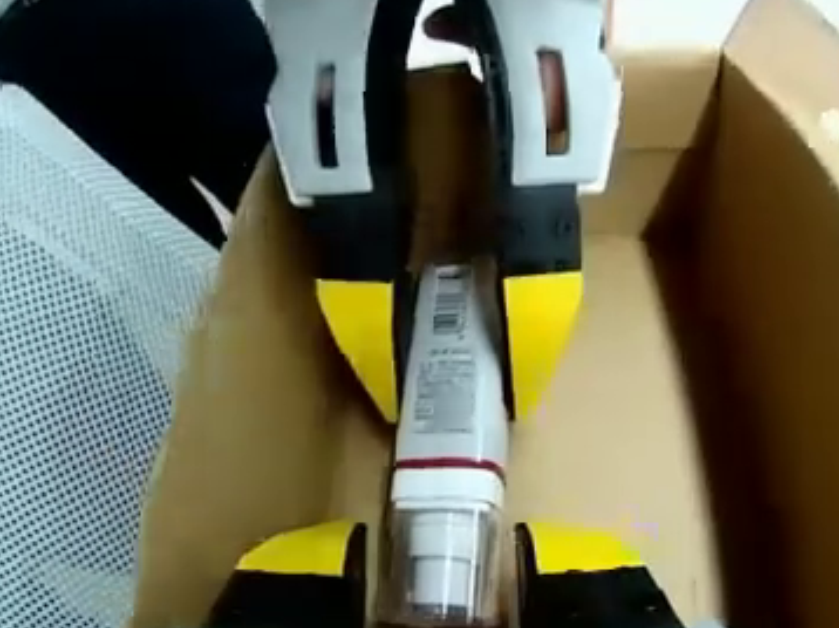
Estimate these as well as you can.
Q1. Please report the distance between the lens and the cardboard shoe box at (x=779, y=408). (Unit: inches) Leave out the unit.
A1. 4.7

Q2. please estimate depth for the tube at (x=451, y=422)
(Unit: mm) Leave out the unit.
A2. 127

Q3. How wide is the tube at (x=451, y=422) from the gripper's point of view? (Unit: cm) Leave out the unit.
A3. 2.9

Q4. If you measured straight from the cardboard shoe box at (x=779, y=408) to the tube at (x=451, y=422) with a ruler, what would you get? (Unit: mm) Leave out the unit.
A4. 99

